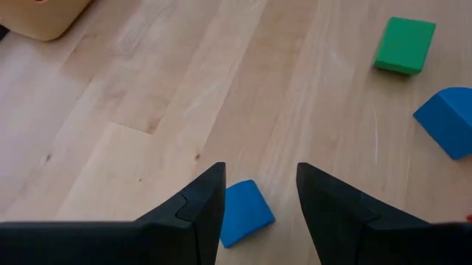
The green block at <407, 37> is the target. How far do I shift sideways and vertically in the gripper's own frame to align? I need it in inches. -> 4.4 in to the right, 2.5 in up
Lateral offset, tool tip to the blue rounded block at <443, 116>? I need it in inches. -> 4.5 in to the right
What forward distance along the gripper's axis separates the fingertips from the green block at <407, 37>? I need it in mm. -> 86 mm
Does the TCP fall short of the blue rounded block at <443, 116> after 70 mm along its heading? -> No
